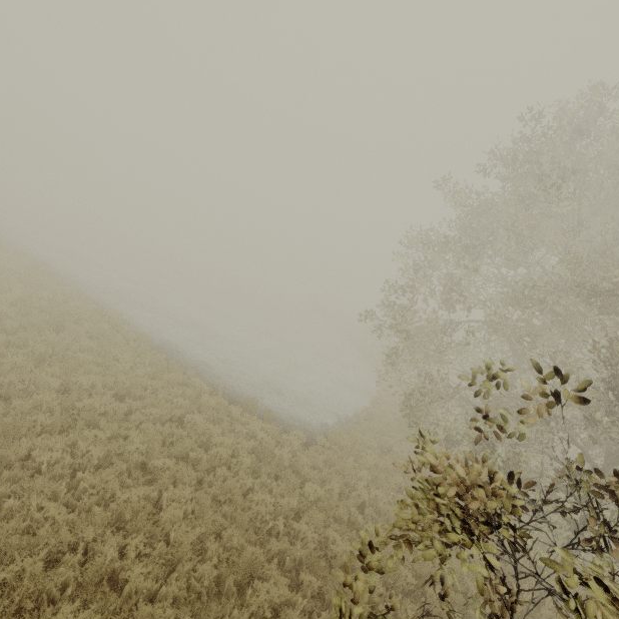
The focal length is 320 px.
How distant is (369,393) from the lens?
70.5 ft

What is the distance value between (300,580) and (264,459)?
3227 mm

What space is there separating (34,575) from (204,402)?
238 inches

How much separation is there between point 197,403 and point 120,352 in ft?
11.0

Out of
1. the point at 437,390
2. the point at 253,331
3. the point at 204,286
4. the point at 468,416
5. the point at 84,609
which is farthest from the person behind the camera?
the point at 204,286

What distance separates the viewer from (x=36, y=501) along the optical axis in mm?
5520

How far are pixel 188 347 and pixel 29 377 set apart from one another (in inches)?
308

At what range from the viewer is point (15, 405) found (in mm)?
7198

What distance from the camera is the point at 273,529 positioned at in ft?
24.0

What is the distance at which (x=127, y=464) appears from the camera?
7156 millimetres

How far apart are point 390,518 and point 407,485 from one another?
245cm

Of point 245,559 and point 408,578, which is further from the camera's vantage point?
point 408,578

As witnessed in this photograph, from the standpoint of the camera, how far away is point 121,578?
5.03m

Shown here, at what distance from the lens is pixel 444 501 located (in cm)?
225

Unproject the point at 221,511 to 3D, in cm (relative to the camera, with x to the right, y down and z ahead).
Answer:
(-192, 443, 702)

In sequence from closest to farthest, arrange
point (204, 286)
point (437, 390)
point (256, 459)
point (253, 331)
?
1. point (256, 459)
2. point (437, 390)
3. point (253, 331)
4. point (204, 286)

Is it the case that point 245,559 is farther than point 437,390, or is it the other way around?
point 437,390

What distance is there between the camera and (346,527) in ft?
27.3

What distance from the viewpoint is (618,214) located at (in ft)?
47.5

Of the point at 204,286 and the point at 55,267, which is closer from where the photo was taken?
the point at 55,267

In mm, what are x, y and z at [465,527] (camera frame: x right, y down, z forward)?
(1141, 1597, 2336)
